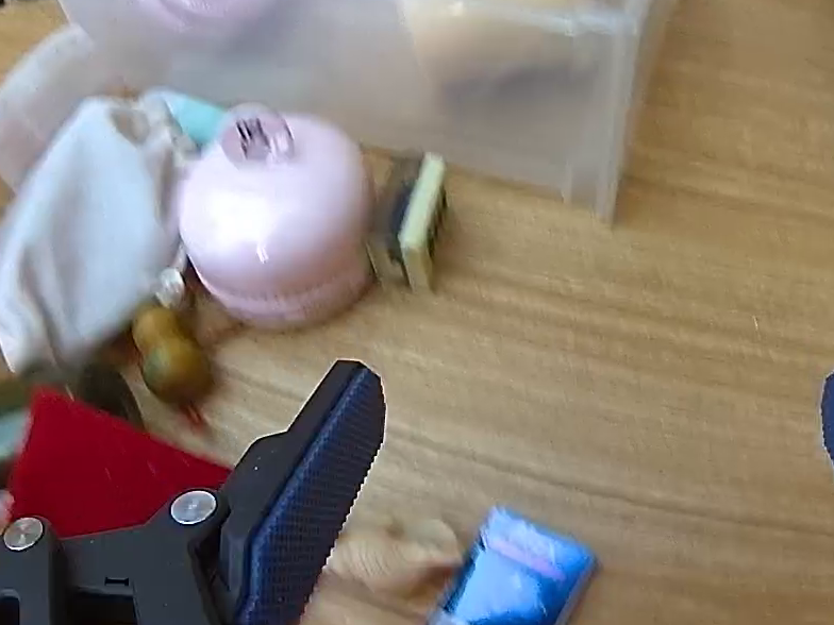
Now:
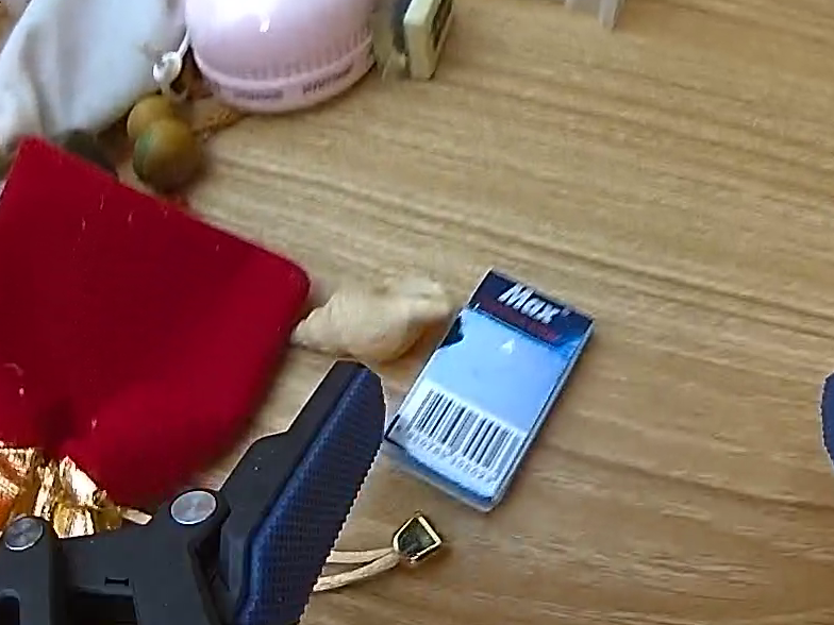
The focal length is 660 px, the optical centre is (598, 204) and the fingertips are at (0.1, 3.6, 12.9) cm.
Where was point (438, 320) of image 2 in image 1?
[451, 563]
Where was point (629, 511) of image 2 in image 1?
out of view
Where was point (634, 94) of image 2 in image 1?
[632, 302]
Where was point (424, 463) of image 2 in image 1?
out of view
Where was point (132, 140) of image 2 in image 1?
[140, 351]
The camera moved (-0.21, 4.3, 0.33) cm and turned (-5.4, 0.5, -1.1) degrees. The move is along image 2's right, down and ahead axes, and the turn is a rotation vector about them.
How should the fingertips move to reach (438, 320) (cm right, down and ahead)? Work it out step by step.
Same point in image 1: (451, 563)
Lens distortion: too large to triangulate
Depth by eye ~ 13.2 cm
Right of the camera = (x - centre x) * depth / focal length = (438 - 598) * 13.2 / 660 = -3.2 cm
Down from the camera = (y - centre y) * depth / focal length = (320 - 204) * 13.2 / 660 = 2.3 cm
From the fingertips = (right, down, depth) - fingertips = (-3.2, 2.3, 13.2) - (0.1, 3.6, 12.9) = (-3.3, -1.3, 0.3) cm
Would the fingertips close on that exact spot? maybe
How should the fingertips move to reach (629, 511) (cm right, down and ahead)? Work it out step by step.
Same point in image 1: out of view, so can't triangulate
Depth by eye ~ 12.5 cm
Right of the camera ~ 0.6 cm
Down from the camera ~ 6.3 cm
From the fingertips = (right, down, depth) - fingertips = (0.6, 6.3, 12.5) - (0.1, 3.6, 12.9) = (0.5, 2.7, -0.4) cm
Would the fingertips close on that exact spot? no
